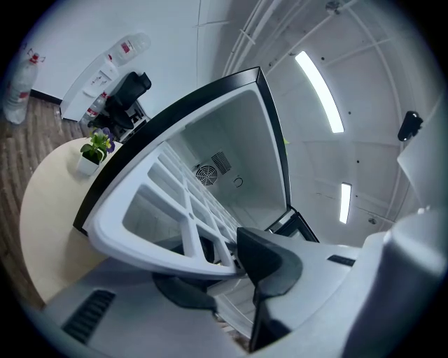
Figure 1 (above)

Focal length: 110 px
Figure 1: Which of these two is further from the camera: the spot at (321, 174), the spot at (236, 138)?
The spot at (321, 174).
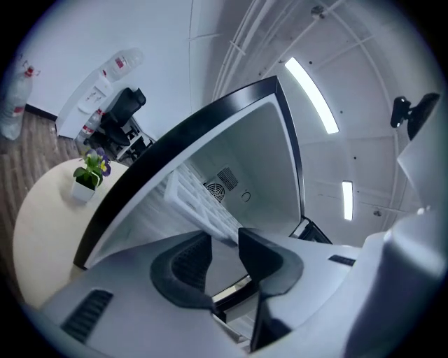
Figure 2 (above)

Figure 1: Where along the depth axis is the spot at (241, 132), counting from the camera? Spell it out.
Twenty-five centimetres.
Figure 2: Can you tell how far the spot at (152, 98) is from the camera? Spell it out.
One hundred fifty centimetres.
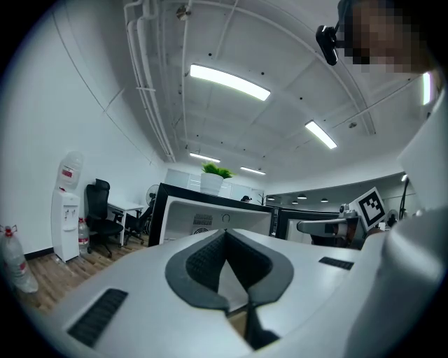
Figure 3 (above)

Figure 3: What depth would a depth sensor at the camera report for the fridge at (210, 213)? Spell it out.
Forty-seven centimetres.
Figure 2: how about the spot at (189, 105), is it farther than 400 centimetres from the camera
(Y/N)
N.
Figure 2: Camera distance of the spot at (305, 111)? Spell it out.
One hundred eighty-four centimetres.
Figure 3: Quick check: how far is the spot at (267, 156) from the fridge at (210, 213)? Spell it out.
Four hundred eighty centimetres.
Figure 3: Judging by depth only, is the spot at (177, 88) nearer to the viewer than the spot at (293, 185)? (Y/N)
Y.
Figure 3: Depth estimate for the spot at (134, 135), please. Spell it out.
One hundred ninety-seven centimetres.
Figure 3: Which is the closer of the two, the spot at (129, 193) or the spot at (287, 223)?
The spot at (287, 223).
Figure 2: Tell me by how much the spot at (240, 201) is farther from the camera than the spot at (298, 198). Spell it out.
Twenty centimetres.
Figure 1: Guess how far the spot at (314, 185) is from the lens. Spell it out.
Three hundred eleven centimetres.
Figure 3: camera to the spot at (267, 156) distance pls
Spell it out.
Four hundred sixty-two centimetres.
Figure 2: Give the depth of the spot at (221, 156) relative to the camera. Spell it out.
Thirty-three centimetres.
